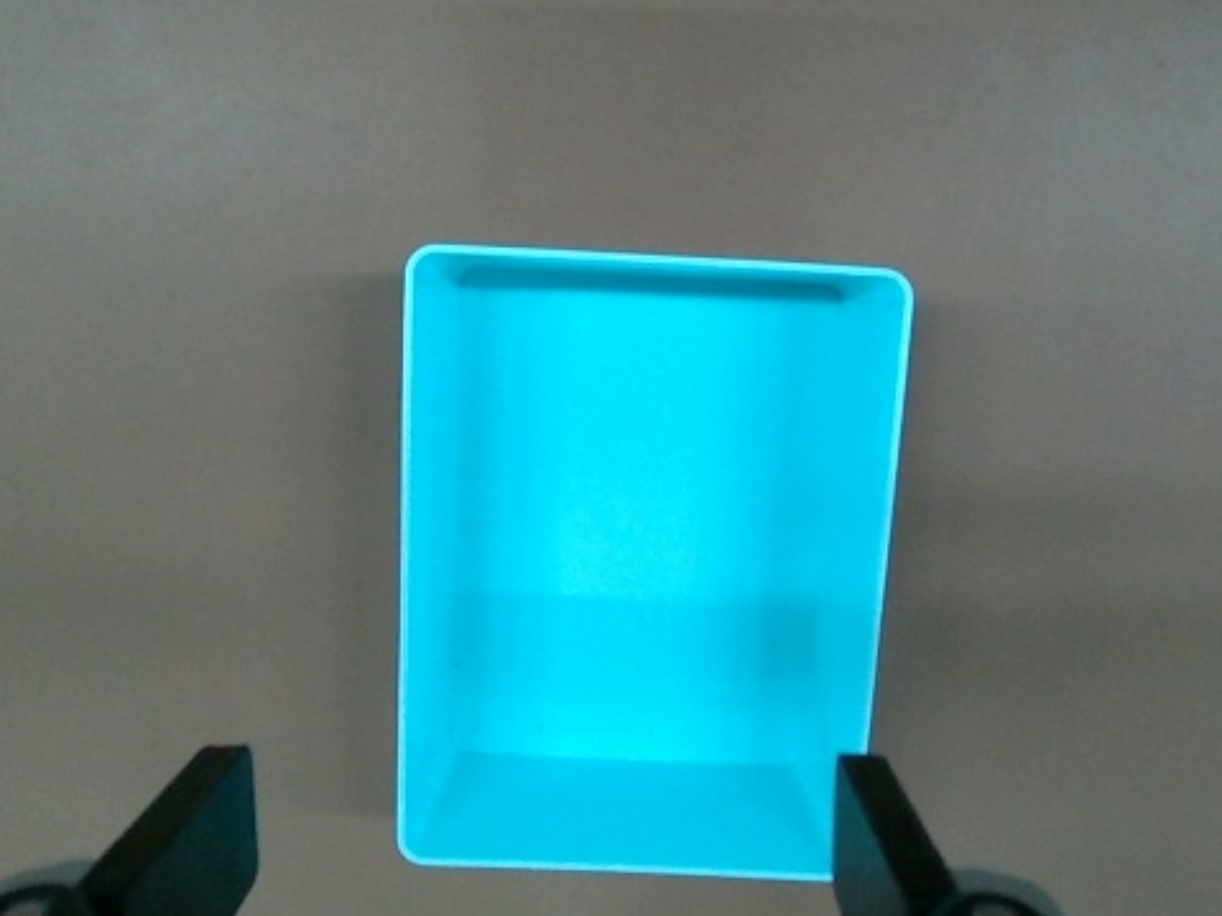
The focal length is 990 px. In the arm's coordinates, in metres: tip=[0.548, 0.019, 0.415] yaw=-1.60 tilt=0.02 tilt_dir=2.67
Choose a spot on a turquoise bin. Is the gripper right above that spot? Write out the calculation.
Turquoise bin: at (649, 442)
Going straight down, the gripper lands at: (598, 431)
Gap right in the image ~ 0.027 m
Gap up in the image ~ -0.007 m
Image right, in the arm's axes = (cos(yaw), sin(yaw)) = (cos(-1.60), sin(-1.60)) = (-0.029, -1.000)
Image up, in the arm's axes = (-sin(yaw), cos(yaw)) = (1.000, -0.029)
Move = gap right * image right + gap up * image up = 0.027 * (-0.029, -1.000) + (-0.007) * (1.000, -0.029) = (-0.008, -0.027) m
Target = tip + move = (0.548, 0.019) + (-0.008, -0.027) = (0.540, -0.008) m
Distance to move = sqrt((-0.008)**2 + (-0.027)**2) = 0.028 m
Lined up (within 0.02 m)? 0.028 >= 0.02, so no
